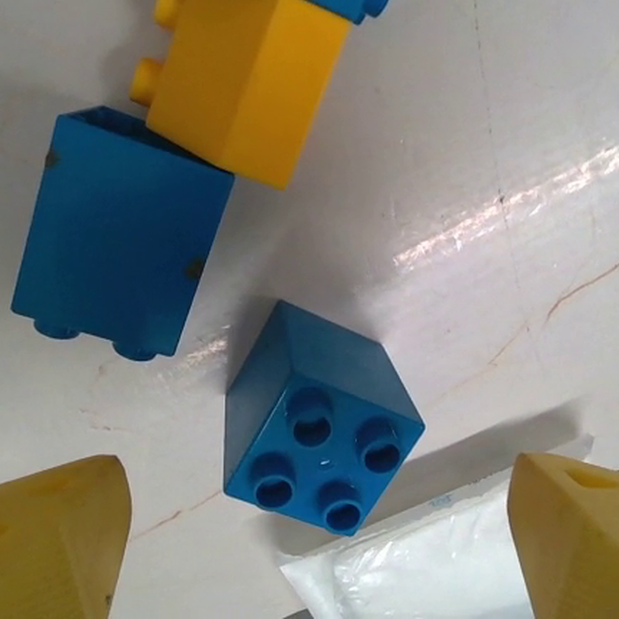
<question>An instruction says 'move ___ from the blue plastic brick located at x=128, y=209 to reach the yellow lego located at x=237, y=92' in the camera's view. Which word would make it wrong, right or left?</question>
<answer>left</answer>
<question>After rotating the image 360 degrees, does the blue plastic brick located at x=128, y=209 appear to the left of the yellow lego located at x=237, y=92?</question>
<answer>yes</answer>
